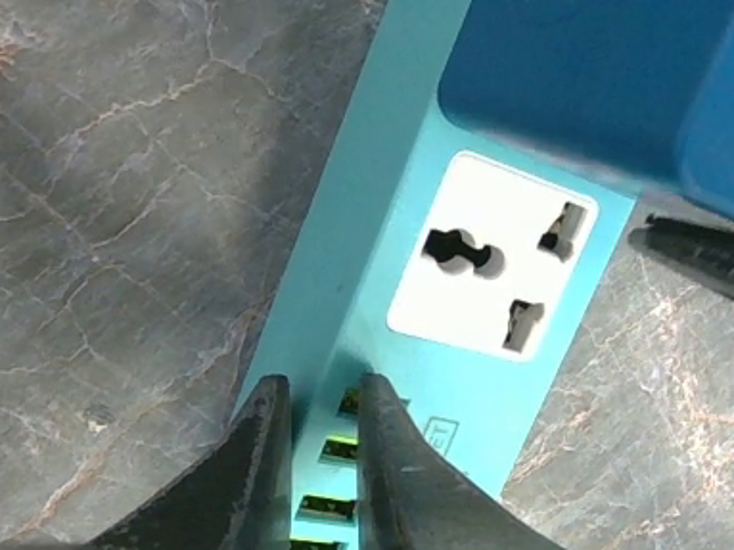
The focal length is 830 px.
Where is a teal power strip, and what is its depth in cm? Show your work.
Position in the image: (474, 393)
Edges: (319, 186), (593, 290)
Size in pixels = √((593 - 319)² + (290 - 186)²) = 293 px
Real size ≈ 5.5 cm
Depth = focal length · real size / size in pixels = 830 · 5.5 / 293 = 15.6 cm
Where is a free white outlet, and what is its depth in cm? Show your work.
Position in the image: (503, 238)
Edges: (457, 346), (528, 176)
Size in pixels = √((528 - 457)² + (346 - 176)²) = 184 px
Real size ≈ 3.3 cm
Depth = focal length · real size / size in pixels = 830 · 3.3 / 184 = 14.9 cm
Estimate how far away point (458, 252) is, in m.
0.145
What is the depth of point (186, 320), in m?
0.165
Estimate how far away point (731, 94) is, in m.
0.077
